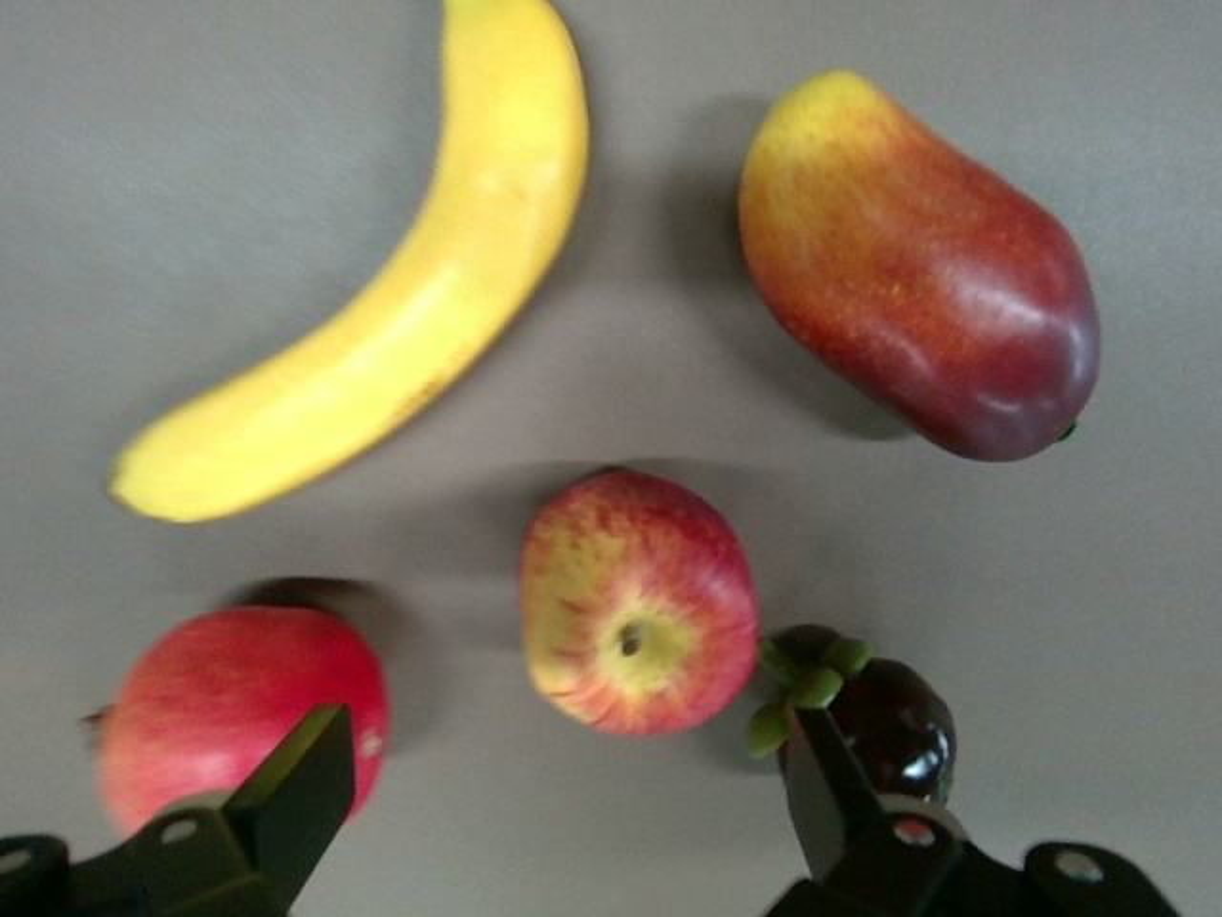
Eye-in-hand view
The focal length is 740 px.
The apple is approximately six centimetres in width.
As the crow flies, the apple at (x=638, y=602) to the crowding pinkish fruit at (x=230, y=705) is eleven centimetres.
